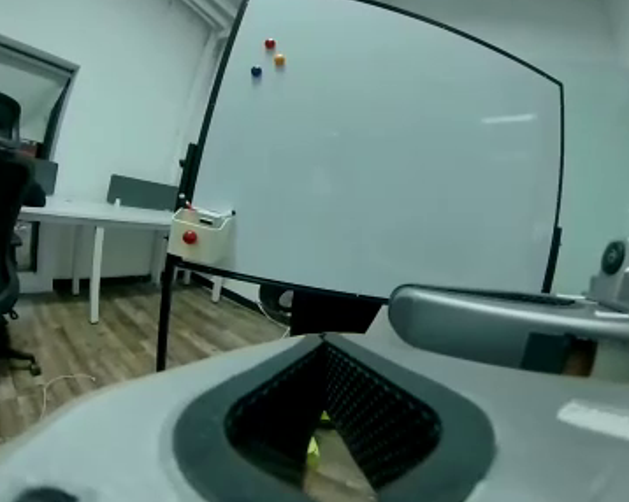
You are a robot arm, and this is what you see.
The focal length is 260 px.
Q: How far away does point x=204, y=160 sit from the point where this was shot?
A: Around 62.9 cm.
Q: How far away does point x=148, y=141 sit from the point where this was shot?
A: Around 206.6 cm.
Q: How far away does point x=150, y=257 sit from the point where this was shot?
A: Around 246.0 cm.
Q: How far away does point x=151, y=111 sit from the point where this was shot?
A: Around 197.8 cm.
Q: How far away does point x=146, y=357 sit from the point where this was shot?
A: Around 143.4 cm.
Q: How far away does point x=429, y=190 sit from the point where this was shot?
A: Around 68.7 cm.
